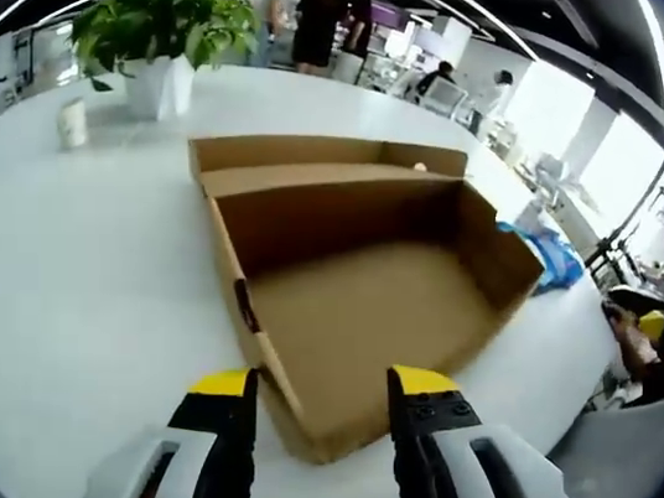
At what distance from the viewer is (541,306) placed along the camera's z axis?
12.84 inches

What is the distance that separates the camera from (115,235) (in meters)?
0.198

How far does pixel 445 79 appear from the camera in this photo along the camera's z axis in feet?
7.634

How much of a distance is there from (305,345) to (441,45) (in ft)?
14.291

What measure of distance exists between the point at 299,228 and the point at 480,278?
0.235 metres

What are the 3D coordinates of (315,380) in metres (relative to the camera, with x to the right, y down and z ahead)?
(-0.012, 0.095, 0.172)

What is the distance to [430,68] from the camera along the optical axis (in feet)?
9.905

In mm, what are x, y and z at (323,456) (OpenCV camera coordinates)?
(-3, 82, 79)

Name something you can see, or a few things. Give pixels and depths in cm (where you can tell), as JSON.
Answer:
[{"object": "white table", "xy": [56, 281]}, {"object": "small cup", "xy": [72, 124]}, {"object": "brown cardboard shoe box", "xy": [353, 306], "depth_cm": 22.5}, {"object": "potted plant", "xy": [161, 39]}]

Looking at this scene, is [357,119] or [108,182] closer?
[108,182]

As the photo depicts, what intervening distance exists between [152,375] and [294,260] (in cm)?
15.8

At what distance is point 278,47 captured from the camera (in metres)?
2.286

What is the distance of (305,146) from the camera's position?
324 millimetres

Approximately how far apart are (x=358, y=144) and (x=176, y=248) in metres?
0.283

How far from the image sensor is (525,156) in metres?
3.507

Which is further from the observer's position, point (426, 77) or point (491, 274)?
point (426, 77)

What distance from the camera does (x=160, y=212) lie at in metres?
0.235

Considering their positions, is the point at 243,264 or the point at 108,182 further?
the point at 108,182
